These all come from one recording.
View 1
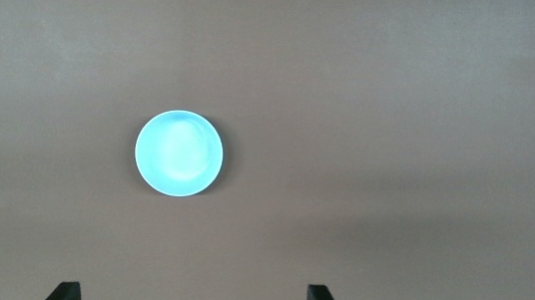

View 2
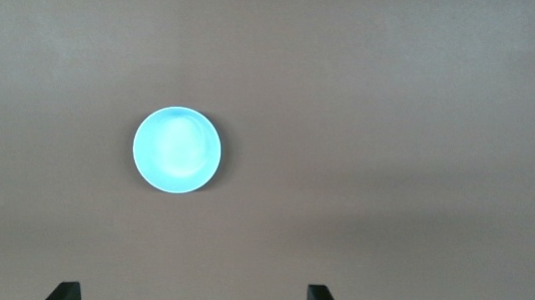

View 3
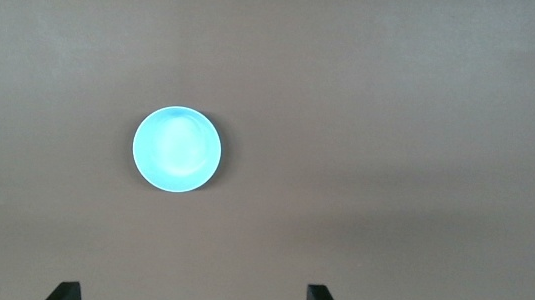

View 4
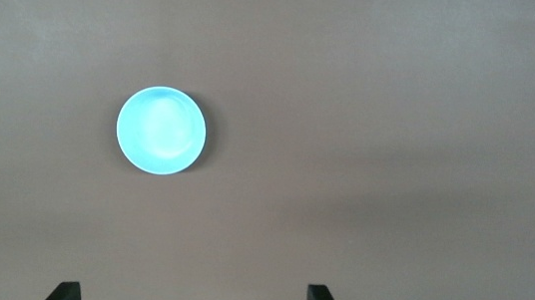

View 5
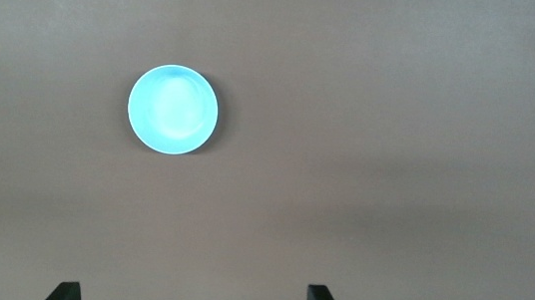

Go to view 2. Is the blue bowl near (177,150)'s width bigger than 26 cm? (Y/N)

N.

